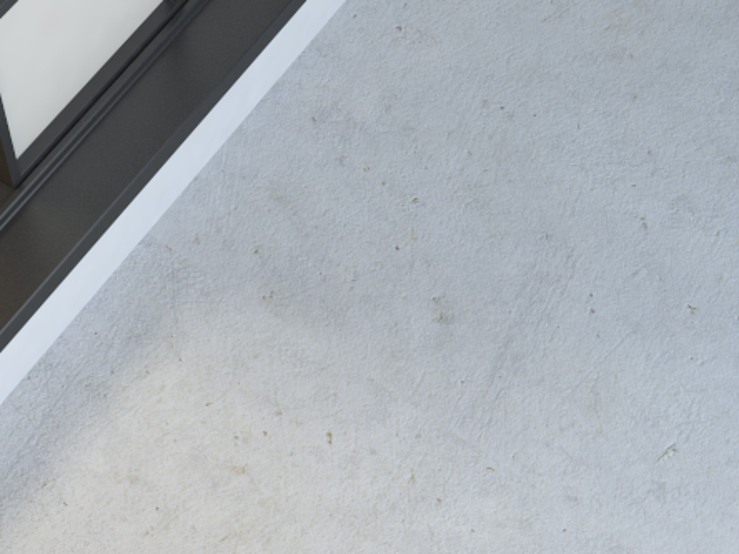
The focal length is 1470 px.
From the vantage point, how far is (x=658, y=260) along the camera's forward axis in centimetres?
197

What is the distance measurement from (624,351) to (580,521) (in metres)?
0.24

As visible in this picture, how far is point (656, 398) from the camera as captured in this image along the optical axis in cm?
187

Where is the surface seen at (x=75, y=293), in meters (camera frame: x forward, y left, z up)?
(1.81, 0.34, -0.02)

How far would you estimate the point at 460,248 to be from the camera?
1.95 meters

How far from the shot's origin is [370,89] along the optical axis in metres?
2.04

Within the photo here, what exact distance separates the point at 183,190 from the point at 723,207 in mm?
715

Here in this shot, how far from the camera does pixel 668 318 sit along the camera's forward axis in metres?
1.93

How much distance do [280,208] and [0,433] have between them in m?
0.45

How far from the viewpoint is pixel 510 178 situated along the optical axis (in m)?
2.00

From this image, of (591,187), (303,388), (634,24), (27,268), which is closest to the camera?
(27,268)

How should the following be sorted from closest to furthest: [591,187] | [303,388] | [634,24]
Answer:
1. [303,388]
2. [591,187]
3. [634,24]

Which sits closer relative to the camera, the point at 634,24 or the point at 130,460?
the point at 130,460

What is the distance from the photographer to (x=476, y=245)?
1.95 meters

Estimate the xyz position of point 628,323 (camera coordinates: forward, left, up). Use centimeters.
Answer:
(192, -34, -6)

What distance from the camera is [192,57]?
1869mm

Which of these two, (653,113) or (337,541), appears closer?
(337,541)

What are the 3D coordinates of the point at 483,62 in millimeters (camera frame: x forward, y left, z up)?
(2081, -158, 286)

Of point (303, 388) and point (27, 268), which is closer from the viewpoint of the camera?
point (27, 268)

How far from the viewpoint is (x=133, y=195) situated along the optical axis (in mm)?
1807

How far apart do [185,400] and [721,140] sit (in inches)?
32.5

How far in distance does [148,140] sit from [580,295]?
0.57 metres

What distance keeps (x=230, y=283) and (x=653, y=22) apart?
73 centimetres
